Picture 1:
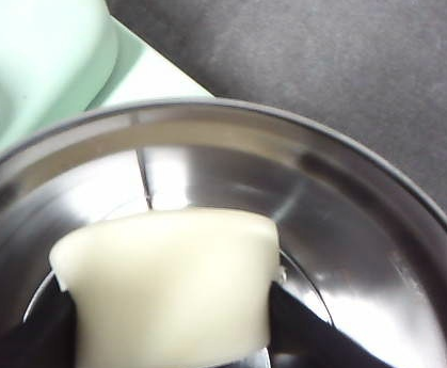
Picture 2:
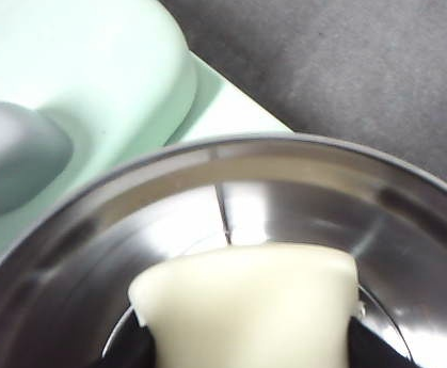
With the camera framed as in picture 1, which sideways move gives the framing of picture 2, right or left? left
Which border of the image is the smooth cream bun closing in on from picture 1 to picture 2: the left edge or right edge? right edge
